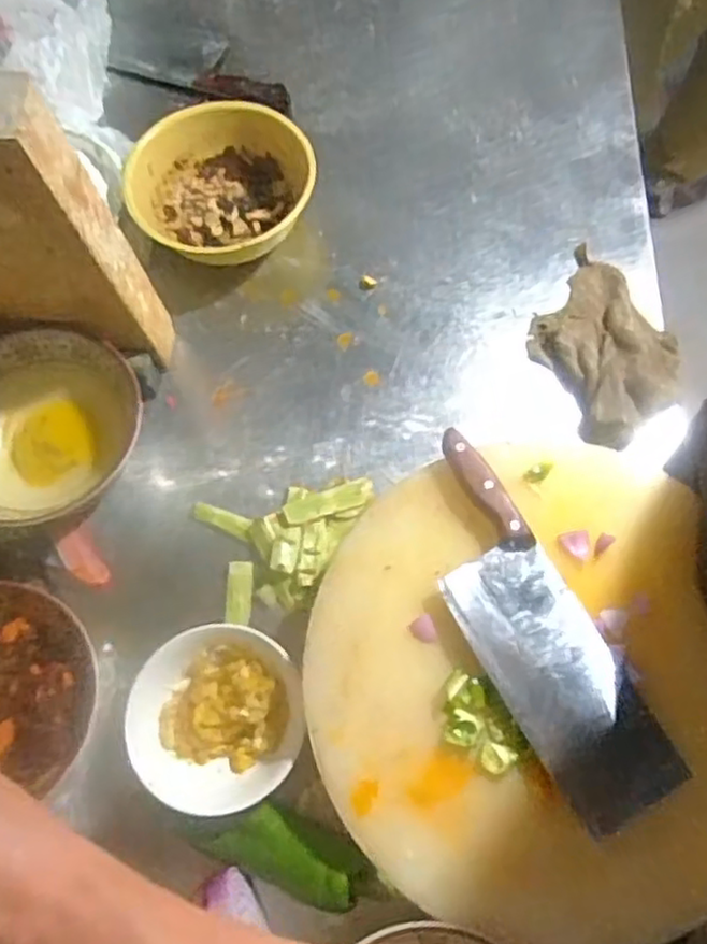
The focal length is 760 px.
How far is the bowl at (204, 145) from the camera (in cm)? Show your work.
Edge pixels: (121, 181), (317, 181)
Real size ≈ 21.7 cm
Size in pixels = 317 − 121 = 196 px
Depth = focal length × real size / size in pixels = 760 × 21.7 / 196 = 84.1 cm
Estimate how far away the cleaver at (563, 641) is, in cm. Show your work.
Edge pixels: (441, 442), (667, 797)
Real size ≈ 34.4 cm
Size in pixels = √((667 − 441)² + (797 − 442)²) = 421 px
Depth = focal length × real size / size in pixels = 760 × 34.4 / 421 = 62.1 cm
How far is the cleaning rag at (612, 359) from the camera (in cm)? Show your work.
Edge pixels: (570, 275), (674, 405)
Real size ≈ 17.4 cm
Size in pixels = √((674 − 570)² + (405 − 275)²) = 166 px
Depth = focal length × real size / size in pixels = 760 × 17.4 / 166 = 79.7 cm
